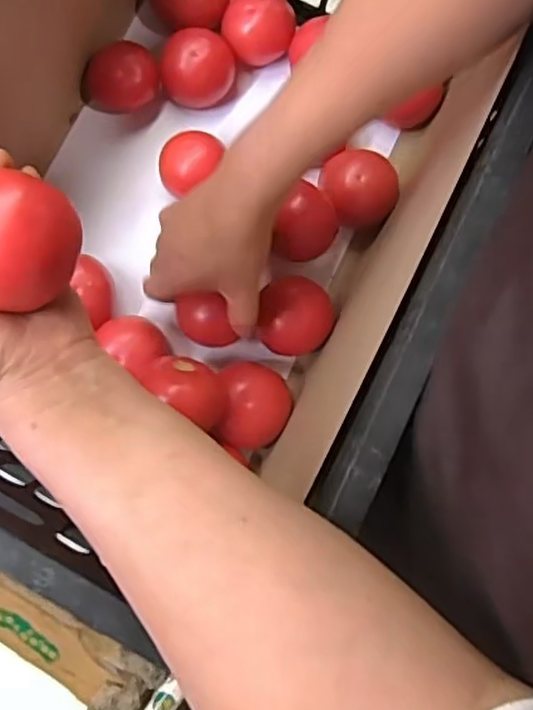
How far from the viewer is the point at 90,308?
51.3 cm

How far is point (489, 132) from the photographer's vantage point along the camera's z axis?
0.359 metres

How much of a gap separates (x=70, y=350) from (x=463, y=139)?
301mm

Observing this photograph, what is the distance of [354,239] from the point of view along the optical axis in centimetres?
58.1

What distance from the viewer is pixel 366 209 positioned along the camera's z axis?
1.810ft

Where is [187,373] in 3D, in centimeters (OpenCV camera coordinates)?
(-6.0, 1.0, 48.4)

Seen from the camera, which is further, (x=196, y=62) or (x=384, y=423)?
(x=196, y=62)

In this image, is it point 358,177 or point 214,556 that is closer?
point 214,556

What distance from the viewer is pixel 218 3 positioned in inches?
21.52

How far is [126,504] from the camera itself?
0.915 ft

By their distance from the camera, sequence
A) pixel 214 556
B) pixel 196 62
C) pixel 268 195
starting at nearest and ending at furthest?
pixel 214 556 → pixel 268 195 → pixel 196 62

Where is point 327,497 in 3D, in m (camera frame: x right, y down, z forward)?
(0.027, 0.065, 0.334)

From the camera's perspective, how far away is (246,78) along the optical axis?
0.584m

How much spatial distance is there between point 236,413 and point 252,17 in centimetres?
33.8

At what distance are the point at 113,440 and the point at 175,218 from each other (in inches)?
8.68

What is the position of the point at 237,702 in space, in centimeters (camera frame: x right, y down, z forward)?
(-1.3, 12.2, 25.9)

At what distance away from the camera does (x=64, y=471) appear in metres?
0.284

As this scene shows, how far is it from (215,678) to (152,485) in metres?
0.072

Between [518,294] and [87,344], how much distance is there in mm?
190

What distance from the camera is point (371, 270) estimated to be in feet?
1.807

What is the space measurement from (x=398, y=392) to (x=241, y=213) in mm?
167

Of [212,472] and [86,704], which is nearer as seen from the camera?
[212,472]

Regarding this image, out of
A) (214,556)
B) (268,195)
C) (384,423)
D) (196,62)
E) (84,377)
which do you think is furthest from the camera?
(196,62)
